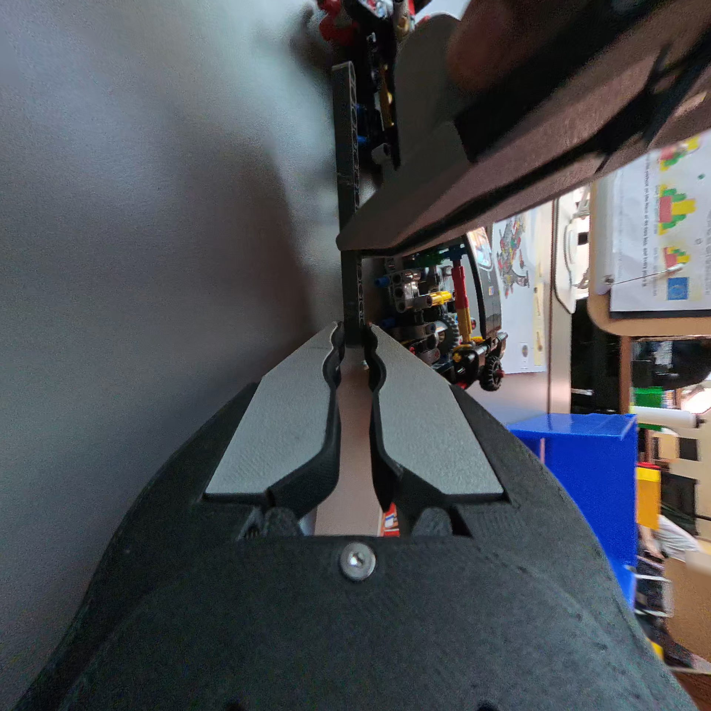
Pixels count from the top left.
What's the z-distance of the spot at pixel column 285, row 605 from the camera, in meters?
0.045m from the camera.
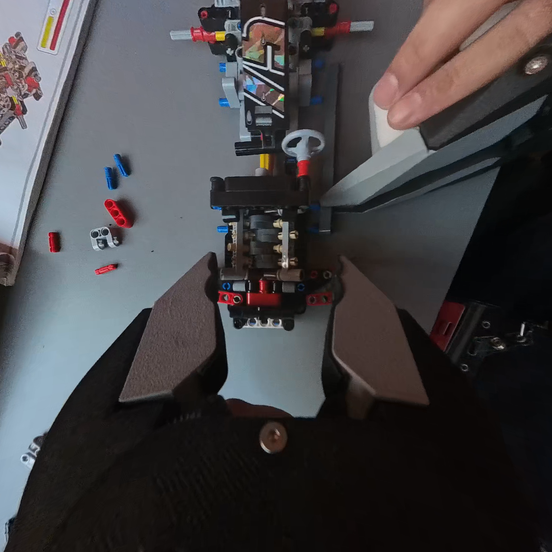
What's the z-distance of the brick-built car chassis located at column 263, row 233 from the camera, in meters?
0.142m from the camera.
